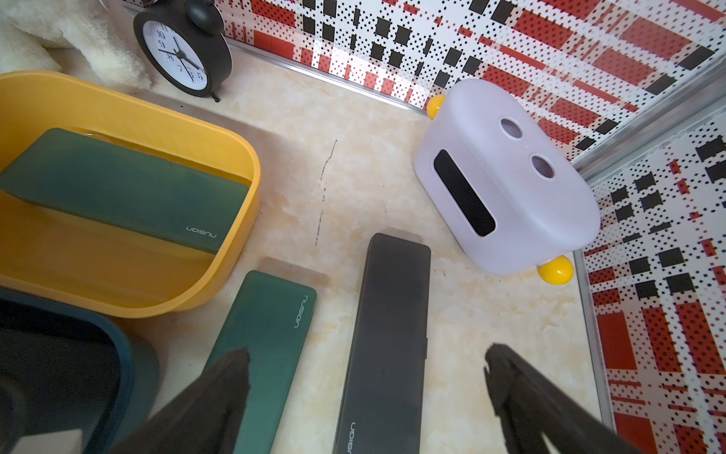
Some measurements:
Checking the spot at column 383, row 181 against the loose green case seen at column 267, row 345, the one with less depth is the loose green case seen at column 267, row 345.
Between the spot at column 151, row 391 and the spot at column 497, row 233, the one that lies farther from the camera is the spot at column 497, row 233.
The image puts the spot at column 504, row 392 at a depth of 3.3 inches.
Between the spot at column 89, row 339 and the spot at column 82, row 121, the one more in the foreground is the spot at column 89, row 339.
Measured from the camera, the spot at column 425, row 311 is 10.2 inches away.
